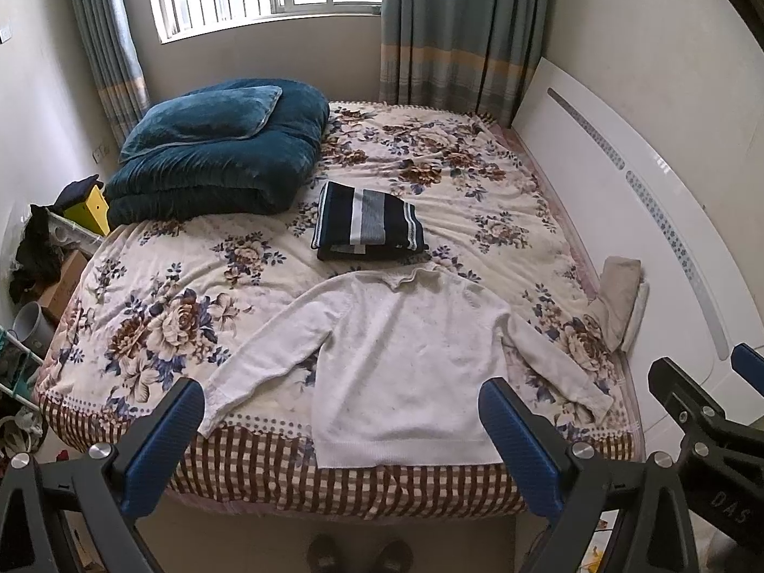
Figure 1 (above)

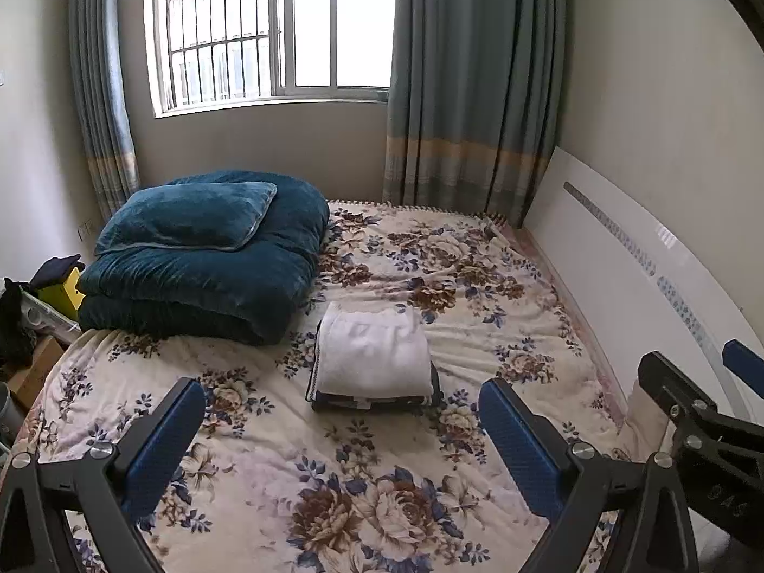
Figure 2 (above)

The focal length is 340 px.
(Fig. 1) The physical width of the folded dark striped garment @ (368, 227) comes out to 31.9 cm.
